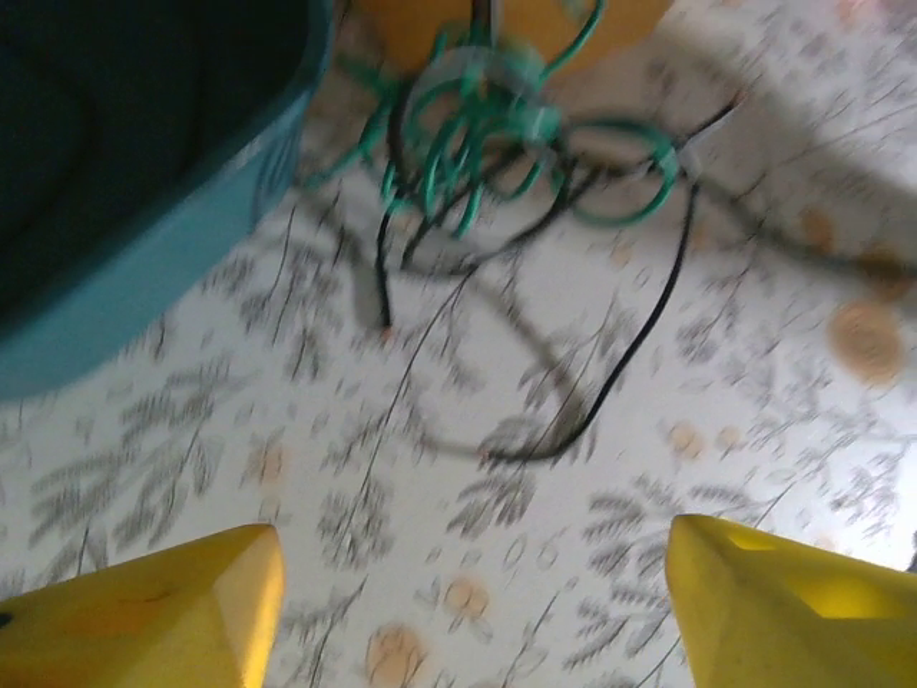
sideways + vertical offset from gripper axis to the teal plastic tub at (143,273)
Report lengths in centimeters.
8.0 cm to the left, 2.9 cm up
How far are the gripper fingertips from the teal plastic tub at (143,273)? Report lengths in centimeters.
10.3 cm
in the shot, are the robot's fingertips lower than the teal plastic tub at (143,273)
yes
